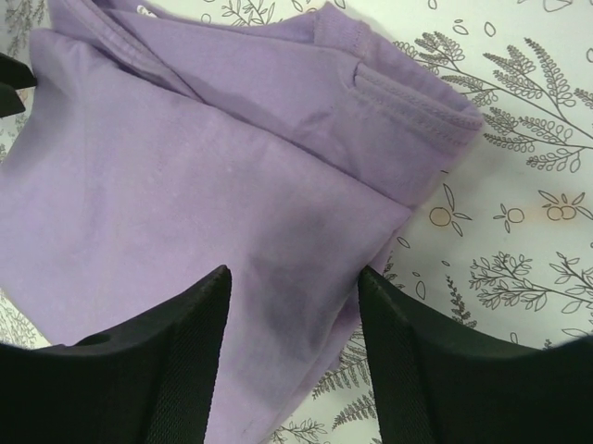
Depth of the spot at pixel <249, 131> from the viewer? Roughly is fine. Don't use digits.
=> Sixteen centimetres
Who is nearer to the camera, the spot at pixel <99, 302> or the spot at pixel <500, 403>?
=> The spot at pixel <500, 403>
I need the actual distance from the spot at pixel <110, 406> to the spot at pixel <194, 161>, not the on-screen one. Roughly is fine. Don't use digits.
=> Thirteen centimetres
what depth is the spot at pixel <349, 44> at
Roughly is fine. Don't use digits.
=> Fourteen centimetres
